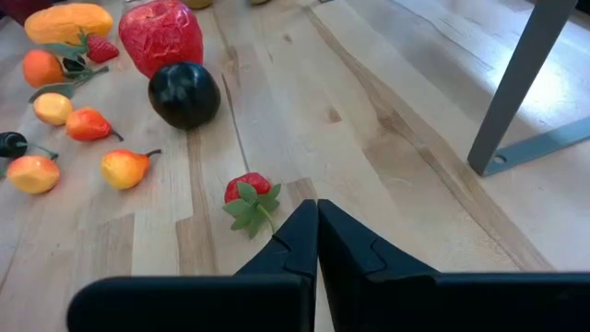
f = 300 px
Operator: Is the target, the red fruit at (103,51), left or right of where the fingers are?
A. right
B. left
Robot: B
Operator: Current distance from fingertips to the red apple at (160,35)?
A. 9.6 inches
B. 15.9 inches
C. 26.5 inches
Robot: A
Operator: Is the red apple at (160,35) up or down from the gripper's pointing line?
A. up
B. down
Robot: A
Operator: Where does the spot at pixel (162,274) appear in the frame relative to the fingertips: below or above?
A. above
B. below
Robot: B
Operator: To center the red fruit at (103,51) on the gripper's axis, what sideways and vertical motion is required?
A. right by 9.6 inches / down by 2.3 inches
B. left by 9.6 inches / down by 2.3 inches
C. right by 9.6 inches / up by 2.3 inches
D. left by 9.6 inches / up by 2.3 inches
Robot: D
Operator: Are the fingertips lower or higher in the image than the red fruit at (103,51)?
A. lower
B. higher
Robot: A
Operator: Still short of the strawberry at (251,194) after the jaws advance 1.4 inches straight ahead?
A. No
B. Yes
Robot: B
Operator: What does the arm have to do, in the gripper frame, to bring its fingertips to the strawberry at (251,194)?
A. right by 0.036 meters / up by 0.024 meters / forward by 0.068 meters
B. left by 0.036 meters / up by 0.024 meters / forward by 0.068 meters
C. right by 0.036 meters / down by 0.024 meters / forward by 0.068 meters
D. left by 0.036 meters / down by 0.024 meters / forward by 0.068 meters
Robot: D
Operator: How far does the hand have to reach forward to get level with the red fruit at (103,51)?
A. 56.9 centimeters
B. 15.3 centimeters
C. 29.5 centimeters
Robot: C
